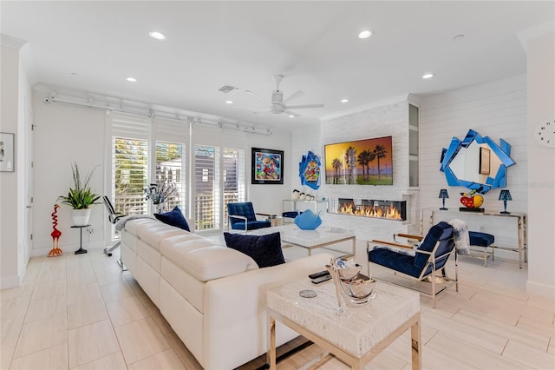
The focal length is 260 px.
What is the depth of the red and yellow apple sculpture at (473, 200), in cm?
428.9
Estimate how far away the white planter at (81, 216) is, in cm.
443.0
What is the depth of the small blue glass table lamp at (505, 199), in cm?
397.7
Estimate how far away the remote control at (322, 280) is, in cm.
171.3
